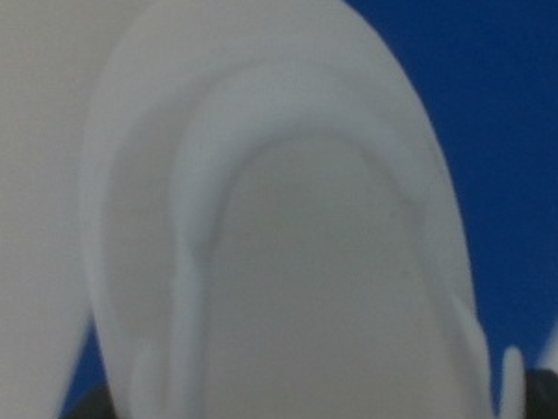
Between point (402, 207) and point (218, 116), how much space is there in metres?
0.031

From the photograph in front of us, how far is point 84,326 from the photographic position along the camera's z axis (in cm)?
20.2

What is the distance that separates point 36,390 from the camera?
20.7 cm

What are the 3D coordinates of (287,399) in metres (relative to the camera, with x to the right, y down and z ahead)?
(0.001, 0.027, 0.119)

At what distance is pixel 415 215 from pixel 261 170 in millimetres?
26

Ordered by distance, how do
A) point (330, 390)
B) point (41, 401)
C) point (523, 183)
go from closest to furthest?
1. point (330, 390)
2. point (523, 183)
3. point (41, 401)

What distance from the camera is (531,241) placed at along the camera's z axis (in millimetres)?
184

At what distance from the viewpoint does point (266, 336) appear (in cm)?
12.2

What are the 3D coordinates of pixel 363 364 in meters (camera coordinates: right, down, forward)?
(0.012, 0.022, 0.120)

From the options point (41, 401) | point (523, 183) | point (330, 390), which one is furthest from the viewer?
point (41, 401)

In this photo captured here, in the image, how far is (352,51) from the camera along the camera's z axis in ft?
0.605

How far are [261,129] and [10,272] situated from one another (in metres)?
0.103

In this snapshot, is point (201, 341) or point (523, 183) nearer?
point (201, 341)

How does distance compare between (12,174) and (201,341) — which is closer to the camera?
(201,341)

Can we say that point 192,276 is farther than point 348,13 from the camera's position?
No

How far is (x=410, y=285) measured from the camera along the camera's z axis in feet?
0.414

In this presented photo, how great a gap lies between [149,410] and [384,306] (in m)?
0.037

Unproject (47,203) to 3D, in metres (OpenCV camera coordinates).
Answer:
(-0.054, -0.001, 0.200)

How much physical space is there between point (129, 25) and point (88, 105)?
0.067 feet

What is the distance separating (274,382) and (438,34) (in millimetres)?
94

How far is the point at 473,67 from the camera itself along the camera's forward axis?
0.181 meters

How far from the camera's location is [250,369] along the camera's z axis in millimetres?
121

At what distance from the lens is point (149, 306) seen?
13.1cm
